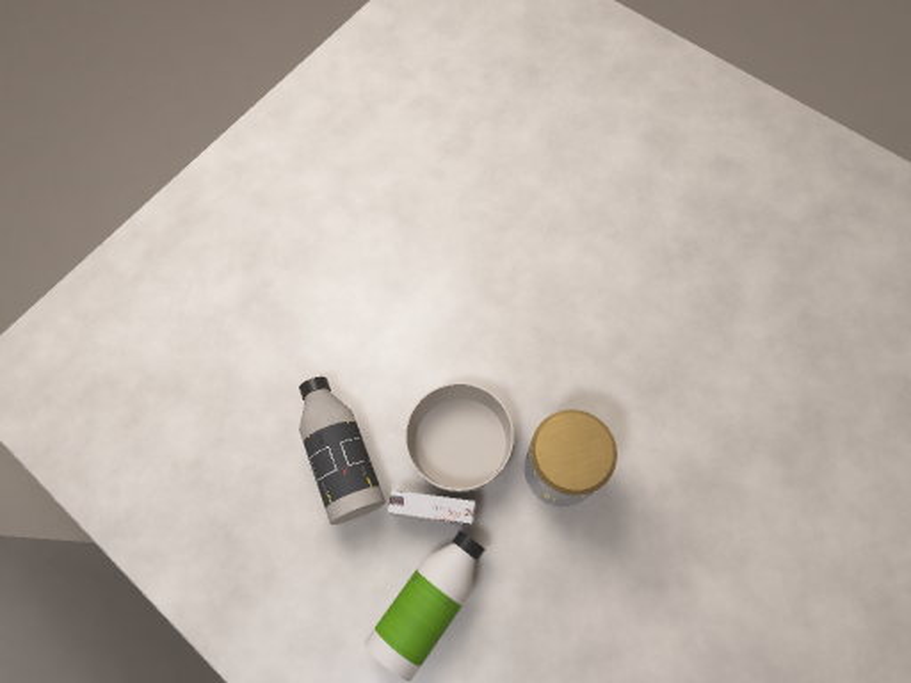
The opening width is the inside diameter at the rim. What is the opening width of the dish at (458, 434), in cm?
10.3

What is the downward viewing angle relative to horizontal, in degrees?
70

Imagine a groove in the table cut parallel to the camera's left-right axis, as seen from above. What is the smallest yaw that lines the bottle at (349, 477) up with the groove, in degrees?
67

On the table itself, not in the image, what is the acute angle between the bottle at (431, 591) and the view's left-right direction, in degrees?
53

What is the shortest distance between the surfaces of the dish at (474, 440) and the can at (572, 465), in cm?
1.5

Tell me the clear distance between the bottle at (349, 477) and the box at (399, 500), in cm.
0.6

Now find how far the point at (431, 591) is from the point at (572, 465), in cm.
16.9

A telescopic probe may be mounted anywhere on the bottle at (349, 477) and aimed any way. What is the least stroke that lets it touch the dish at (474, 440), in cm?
3.7

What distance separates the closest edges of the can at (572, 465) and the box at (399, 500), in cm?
5.6

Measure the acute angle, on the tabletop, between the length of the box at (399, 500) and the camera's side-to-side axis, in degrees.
8

